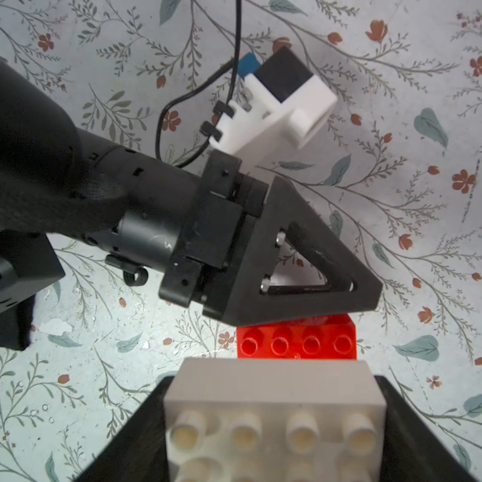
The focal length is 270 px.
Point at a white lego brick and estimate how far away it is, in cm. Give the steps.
Location: (277, 423)
Endpoints: (166, 422), (383, 422)
Size in pixels = 383 - 166 = 217 px
Actual size ~ 5.7 cm
Depth = focal length * actual size / size in pixels = 270 * 5.7 / 217 = 7.1 cm
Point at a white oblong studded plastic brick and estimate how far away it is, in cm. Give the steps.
Location: (359, 432)
Endpoints: (354, 413), (364, 455)
Size in pixels = sqrt((364 - 354)**2 + (455 - 413)**2) = 43 px
Actual size ~ 1.0 cm
Depth = focal length * actual size / size in pixels = 270 * 1.0 / 43 = 6.3 cm
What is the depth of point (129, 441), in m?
0.064
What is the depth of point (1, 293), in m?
0.133
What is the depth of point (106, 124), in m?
0.231
